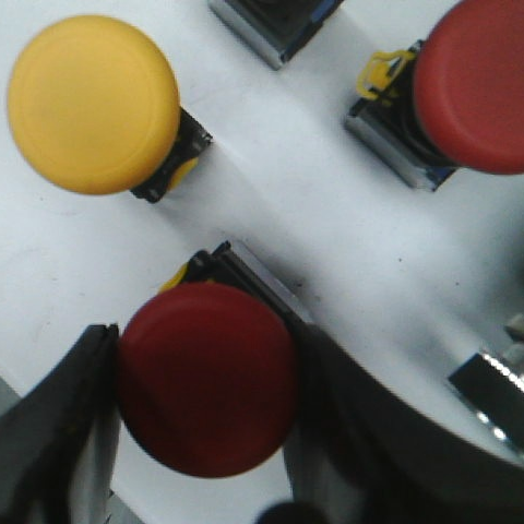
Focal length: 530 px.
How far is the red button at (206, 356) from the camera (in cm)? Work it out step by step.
Real size ≈ 3.8 cm
Edges: (206, 284), (206, 476)
Apparent size = 476 - 284 = 192 px
Distance from the camera = focal length × real size / apparent size = 530 × 3.8 / 192 = 10.5 cm
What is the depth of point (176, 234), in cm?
19.2
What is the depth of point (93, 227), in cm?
19.5
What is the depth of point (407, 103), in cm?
13.7
